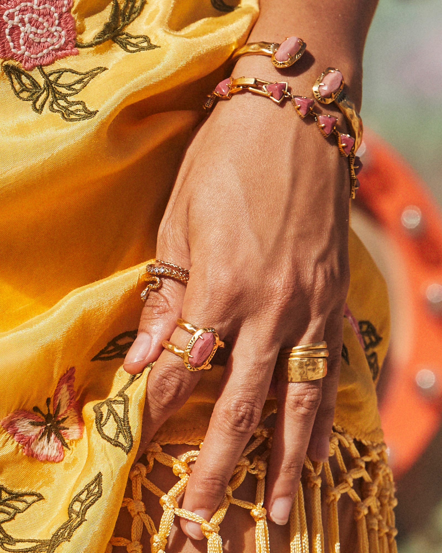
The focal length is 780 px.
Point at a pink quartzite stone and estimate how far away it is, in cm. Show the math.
Pixel: (201, 349)
Endpoints: (192, 366), (211, 332)
Apparent span = √((211 − 192)² + (366 − 332)²) = 39 px
Actual span ≈ 1.5 cm
Depth = focal length × actual span ÷ apparent span = 780 × 1.5 ÷ 39 = 30.0 cm
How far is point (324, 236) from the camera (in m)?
0.331
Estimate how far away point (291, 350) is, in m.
0.322
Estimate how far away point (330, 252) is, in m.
0.332
